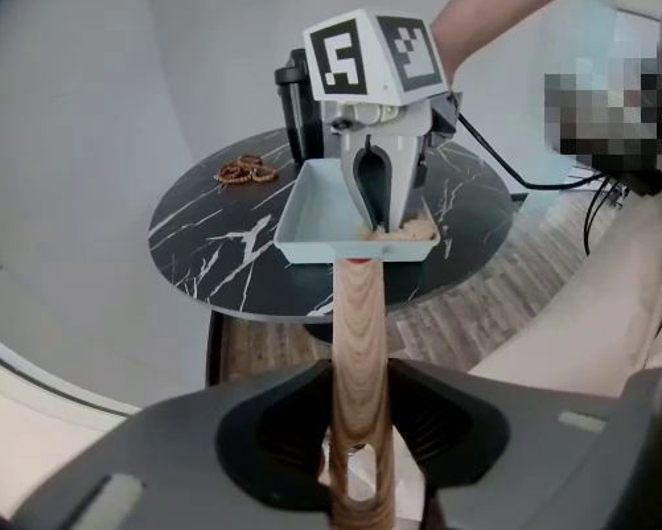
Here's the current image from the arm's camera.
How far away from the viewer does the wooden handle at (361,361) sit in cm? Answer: 9.7 centimetres
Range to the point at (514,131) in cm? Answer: 83.8 centimetres
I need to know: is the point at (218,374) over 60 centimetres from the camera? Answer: Yes
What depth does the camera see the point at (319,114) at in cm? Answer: 32.5 centimetres
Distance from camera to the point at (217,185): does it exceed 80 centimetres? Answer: No
